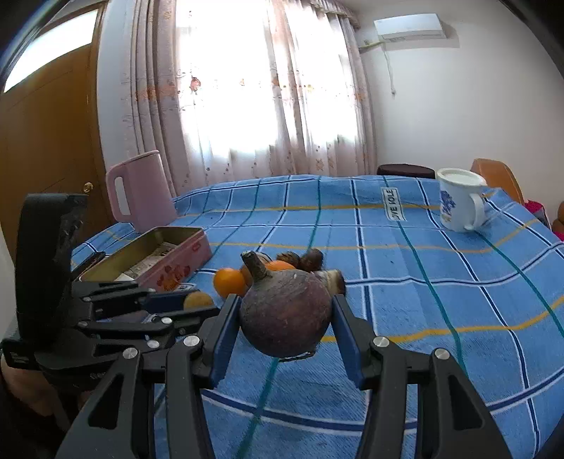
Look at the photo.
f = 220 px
### Which is nearest the camera out of the white mug at (458, 199) and the dark purple mangosteen at (284, 312)? Reply in plain English.
Between the white mug at (458, 199) and the dark purple mangosteen at (284, 312), the one more in the foreground is the dark purple mangosteen.

### The pink jug at (139, 192) is how far from the camera (centimetres)? Reply in plain English.
From the lens, the pink jug at (139, 192) is about 47.6 cm away.

### Let me know the depth of point (389, 115). [centimetres] Reply in plain English.
Point (389, 115) sits 196.2 cm from the camera.

